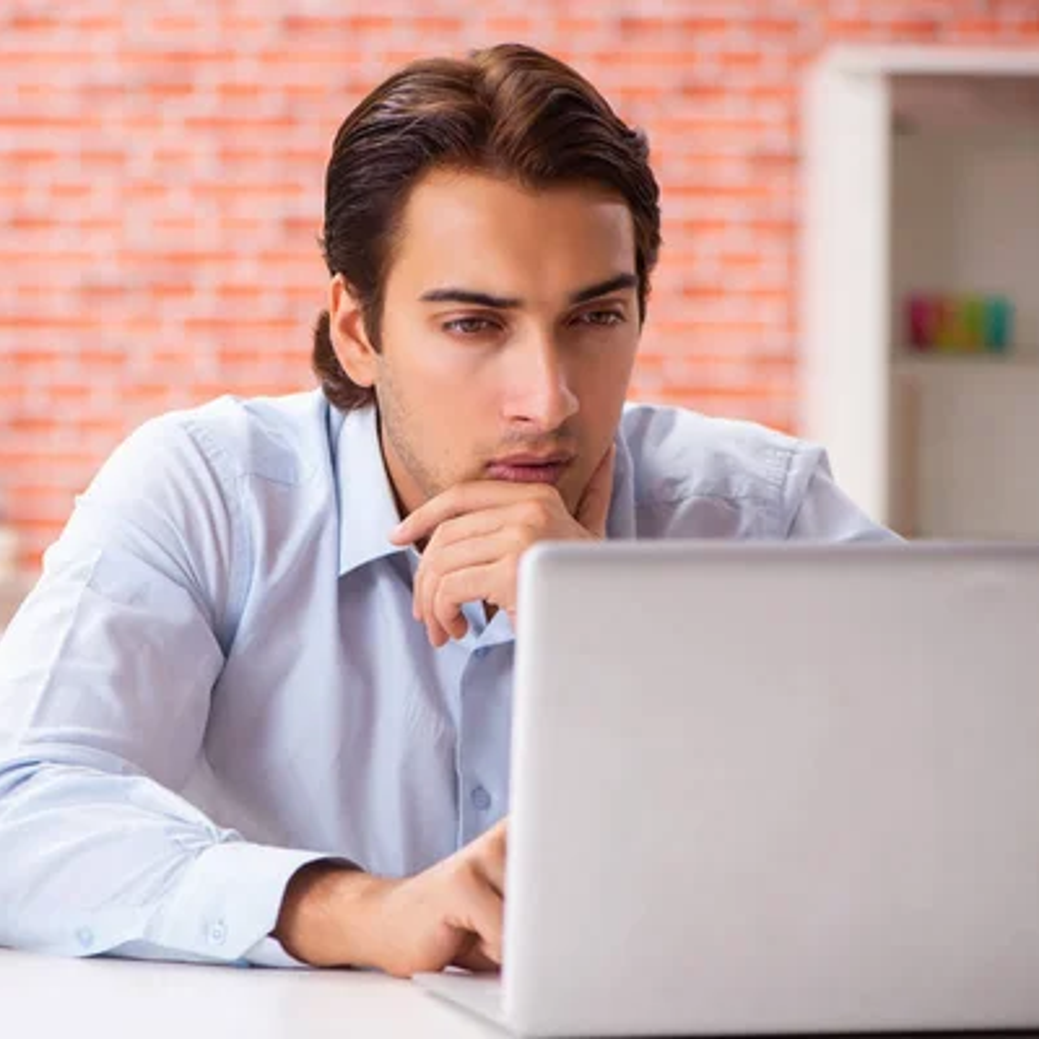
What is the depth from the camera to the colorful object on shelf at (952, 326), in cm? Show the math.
Opposite edges: (904, 321), (1014, 323)
True size parallel to the image plane ~ 22.2 cm
Size in pixels = sqrt((1014 - 904)**2 + (323 - 321)**2) = 110 px
Focal length ~ 2090 px
Distance = focal length * true size / size in pixels = 2090 * 22.2 / 110 = 421.8 cm
